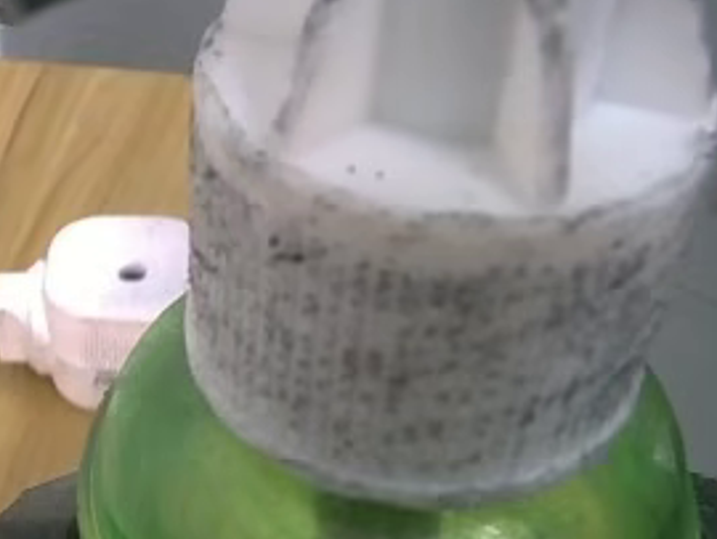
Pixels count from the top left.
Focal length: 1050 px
Input: The point at x=556, y=288 closer than 9.5 centimetres to the lens?
Output: yes
Input: Tell me how far into the scene the point at x=200, y=94 sits, measured from the camera. I need it in cm. Tell me briefly.
Output: Its depth is about 5.5 centimetres.
Input: How far does the camera sit from the point at x=14, y=311? I need it in cm. Tell me briefly.
Output: I'd say 33.6 centimetres.
Input: How far does the camera sit from the point at x=110, y=264? I need it in cm. Tell me briefly.
Output: I'd estimate 34.4 centimetres.
Input: The point at x=442, y=463 or the point at x=27, y=126, farther from camera? Tell me briefly.
Output: Looks like the point at x=27, y=126.
Input: camera to the point at x=70, y=527 distance pls
I need it in cm. Tell me briefly.
Output: It's 7.2 centimetres away.
